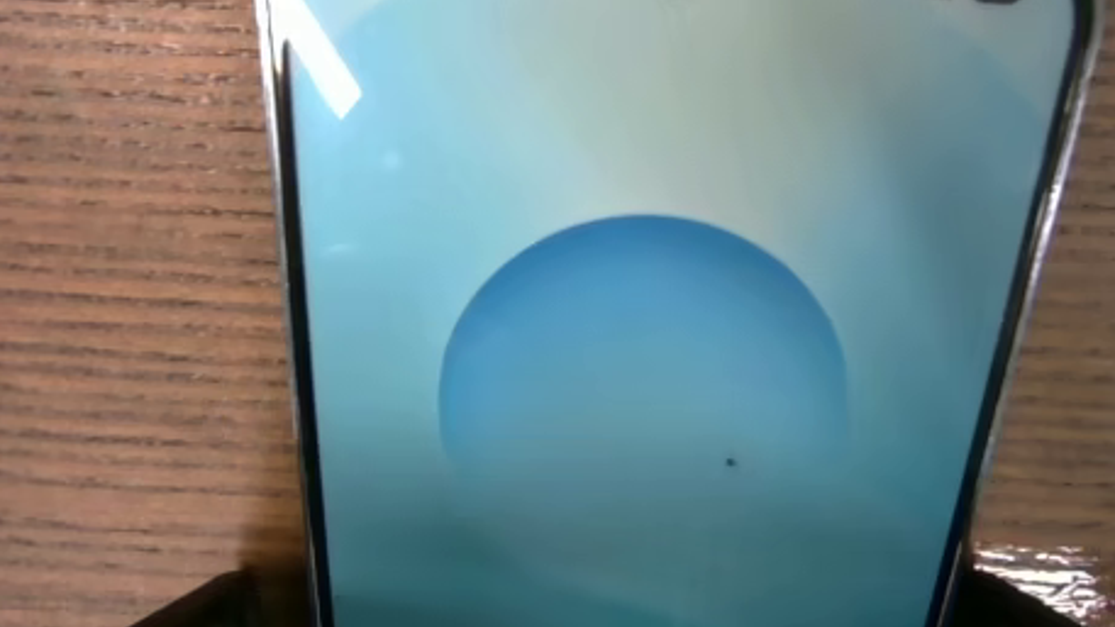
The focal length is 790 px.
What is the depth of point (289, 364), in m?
0.087
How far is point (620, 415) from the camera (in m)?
0.077
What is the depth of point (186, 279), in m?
0.084
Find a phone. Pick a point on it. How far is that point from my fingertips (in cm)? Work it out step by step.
Where the fingertips would meet: at (605, 614), depth ≈ 9.5 cm
Phone: at (674, 125), depth ≈ 6.9 cm
Forward = object depth - fingertip depth = 6.9 - 9.5 = -2.6 cm
Right of the fingertips ≈ 0.6 cm
Down from the fingertips ≈ -5.2 cm
Straight-line distance = sqrt(forward^2 + right^2 + down^2) = sqrt((-2.6)^2 + 0.6^2 + (-5.2)^2) = 5.8 cm
